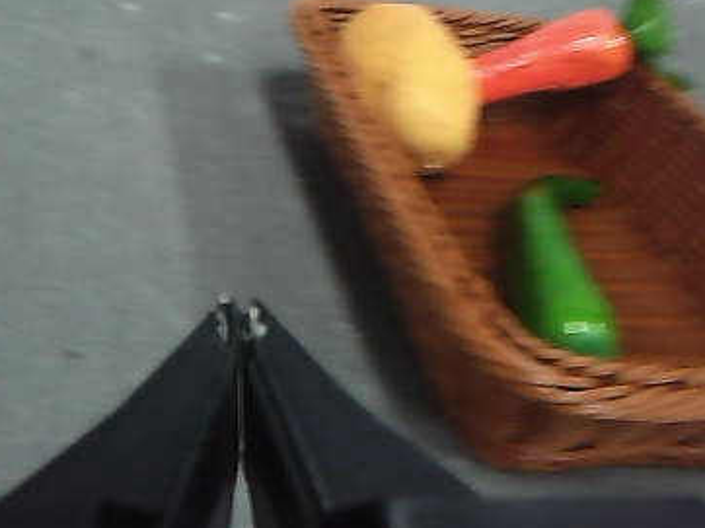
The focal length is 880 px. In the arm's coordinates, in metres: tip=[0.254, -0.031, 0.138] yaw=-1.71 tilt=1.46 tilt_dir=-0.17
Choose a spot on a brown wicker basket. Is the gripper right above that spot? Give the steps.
Brown wicker basket: at (519, 406)
Spot straight below the gripper: below the image
Gap right in the image ~ 0.101 m
Gap up in the image ~ 0.090 m
Image right, in the arm's axes = (cos(yaw), sin(yaw)) = (cos(-1.71), sin(-1.71)) = (-0.139, -0.990)
Image up, in the arm's axes = (-sin(yaw), cos(yaw)) = (0.990, -0.139)
Move = gap right * image right + gap up * image up = 0.101 * (-0.139, -0.990) + 0.090 * (0.990, -0.139) = (0.075, -0.113) m
Goal = tip + move = (0.254, -0.031) + (0.075, -0.113) = (0.329, -0.144) m
Distance to move = sqrt(0.075**2 + (-0.113)**2) = 0.136 m
Lined up (within 0.02 m)? 0.136 >= 0.02, so no
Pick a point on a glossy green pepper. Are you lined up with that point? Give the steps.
Glossy green pepper: at (556, 269)
Spot straight below the gripper: below the image
Gap right in the image ~ 0.136 m
Gap up in the image ~ 0.163 m
Image right, in the arm's axes = (cos(yaw), sin(yaw)) = (cos(-1.71), sin(-1.71)) = (-0.139, -0.990)
Image up, in the arm's axes = (-sin(yaw), cos(yaw)) = (0.990, -0.139)
Move = gap right * image right + gap up * image up = 0.136 * (-0.139, -0.990) + 0.163 * (0.990, -0.139) = (0.142, -0.157) m
Goal = tip + move = (0.254, -0.031) + (0.142, -0.157) = (0.396, -0.188) m
Distance to move = sqrt(0.142**2 + (-0.157)**2) = 0.212 m
Lined up (within 0.02 m)? 0.212 >= 0.02, so no
